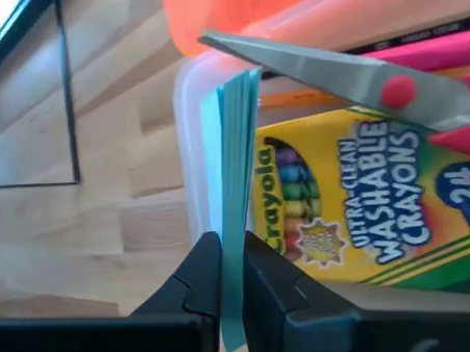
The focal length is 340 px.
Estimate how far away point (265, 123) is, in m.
0.19
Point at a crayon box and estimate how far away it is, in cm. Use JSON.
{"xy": [361, 189], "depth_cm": 13.3}
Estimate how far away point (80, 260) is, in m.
0.34
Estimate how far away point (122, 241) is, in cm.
29.2
